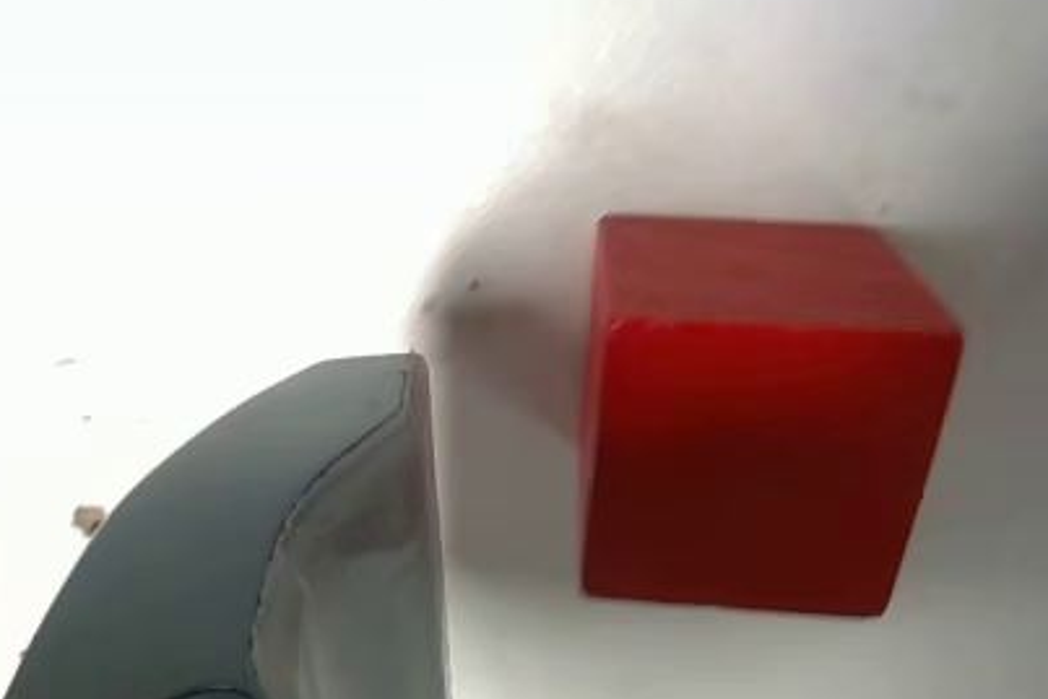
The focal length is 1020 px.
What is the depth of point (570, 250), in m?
0.15
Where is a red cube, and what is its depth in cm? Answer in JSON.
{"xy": [765, 432], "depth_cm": 11.9}
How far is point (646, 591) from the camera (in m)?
0.13
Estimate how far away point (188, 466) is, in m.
0.10
